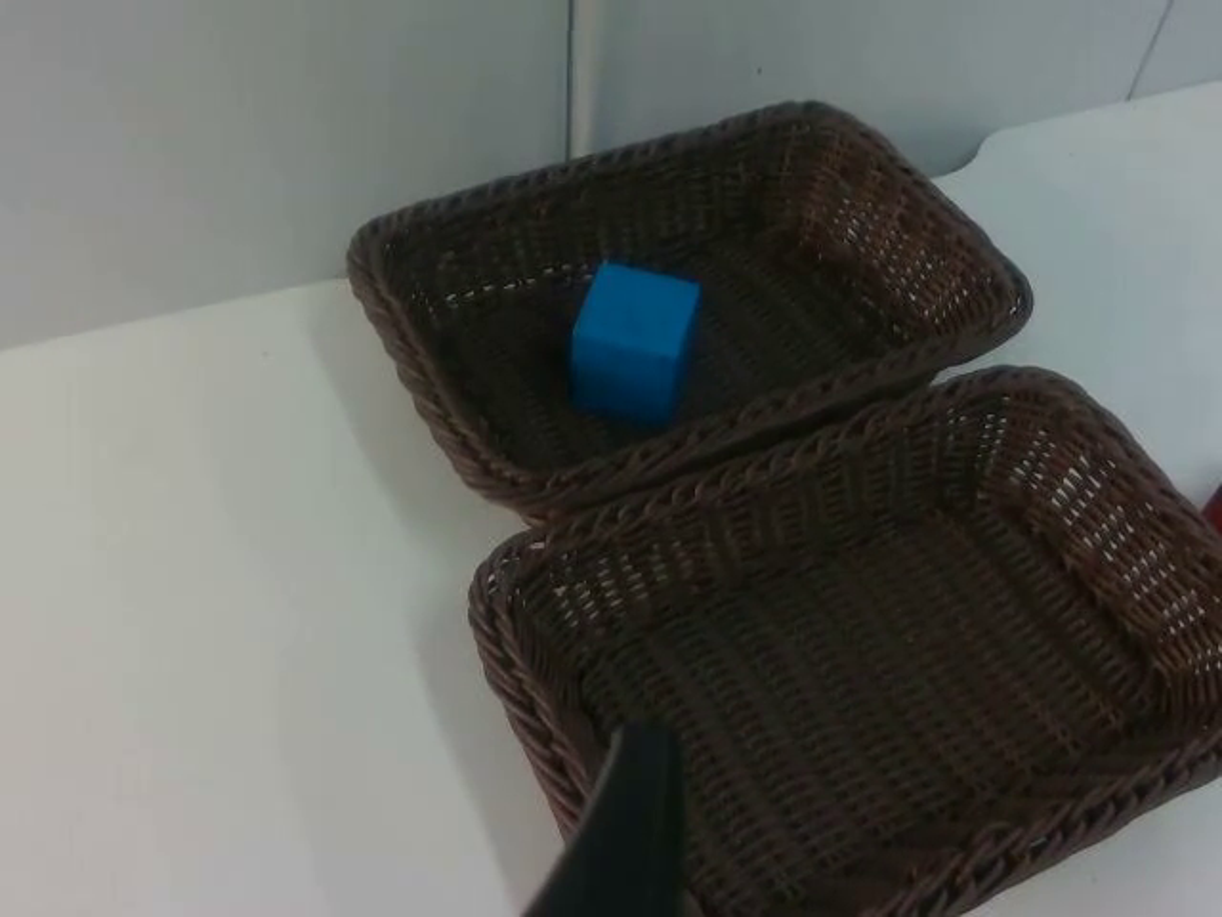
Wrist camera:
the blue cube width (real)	5.3 centimetres.
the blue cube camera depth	53.0 centimetres.
